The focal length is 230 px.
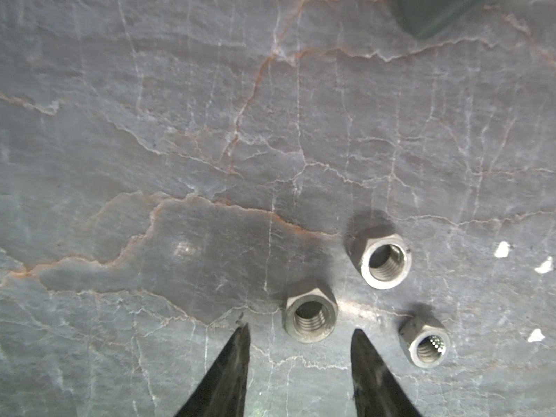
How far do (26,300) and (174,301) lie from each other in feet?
0.201

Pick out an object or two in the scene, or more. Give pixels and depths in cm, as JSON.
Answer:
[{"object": "tabletop", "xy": [175, 144], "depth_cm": 10.1}, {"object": "silver nut", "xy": [311, 317], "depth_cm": 11.6}]

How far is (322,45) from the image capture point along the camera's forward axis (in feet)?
0.308

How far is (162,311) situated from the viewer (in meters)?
0.116

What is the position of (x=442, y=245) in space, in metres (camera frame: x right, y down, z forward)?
(0.084, 0.017, 0.111)

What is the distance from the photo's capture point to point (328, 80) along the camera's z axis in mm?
96

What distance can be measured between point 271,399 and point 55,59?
0.171 metres

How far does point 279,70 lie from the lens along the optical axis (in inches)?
3.77

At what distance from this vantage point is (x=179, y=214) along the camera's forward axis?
10.7 centimetres

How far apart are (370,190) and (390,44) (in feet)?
0.191

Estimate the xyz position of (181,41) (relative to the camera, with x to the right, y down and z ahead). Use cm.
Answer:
(-3.7, -6.1, 9.4)

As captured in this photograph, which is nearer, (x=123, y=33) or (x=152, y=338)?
(x=123, y=33)

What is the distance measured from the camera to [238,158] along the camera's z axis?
0.336 ft

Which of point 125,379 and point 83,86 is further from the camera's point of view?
point 125,379

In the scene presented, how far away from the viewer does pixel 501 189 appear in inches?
4.17

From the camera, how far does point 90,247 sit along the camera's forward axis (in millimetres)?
109

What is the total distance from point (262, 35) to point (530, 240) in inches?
6.41

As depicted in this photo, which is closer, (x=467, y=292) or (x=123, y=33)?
(x=123, y=33)
